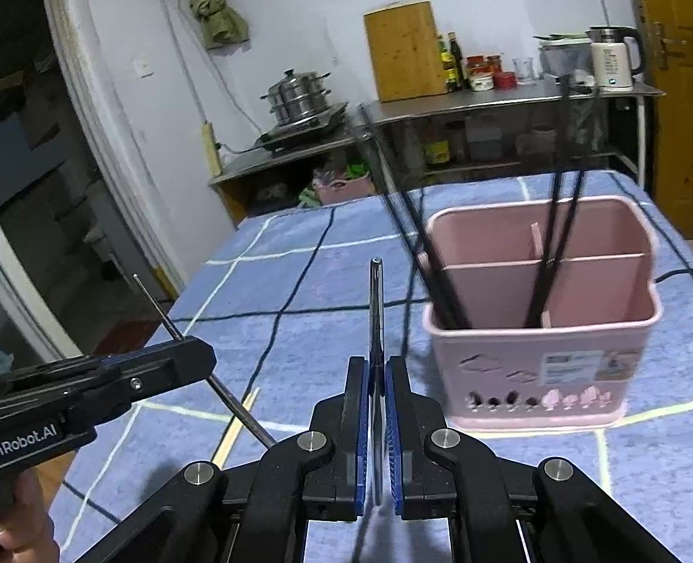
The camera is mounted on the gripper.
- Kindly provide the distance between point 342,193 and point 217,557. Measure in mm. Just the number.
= 1365
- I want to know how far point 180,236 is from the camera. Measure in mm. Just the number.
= 1340
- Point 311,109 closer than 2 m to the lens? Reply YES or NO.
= YES
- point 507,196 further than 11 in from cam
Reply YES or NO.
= YES
